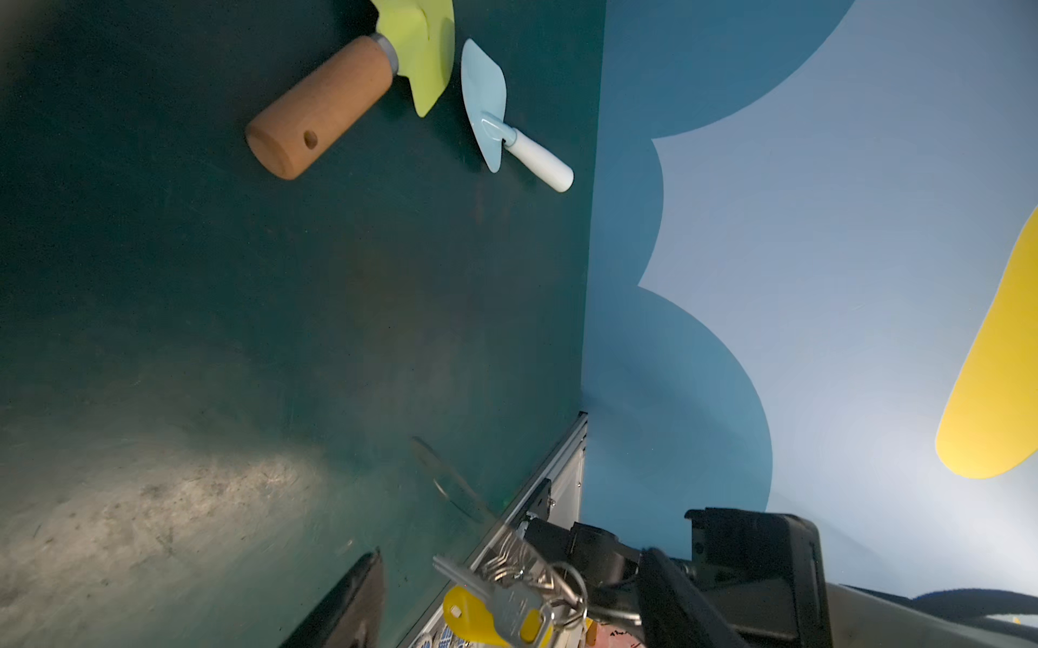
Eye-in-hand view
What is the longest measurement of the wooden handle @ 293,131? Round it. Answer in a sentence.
Tip to tip, the wooden handle @ 293,131 measures about 8 centimetres.

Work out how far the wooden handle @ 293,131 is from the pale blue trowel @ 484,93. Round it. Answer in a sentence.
The pale blue trowel @ 484,93 lies at a distance from the wooden handle @ 293,131 of about 17 centimetres.

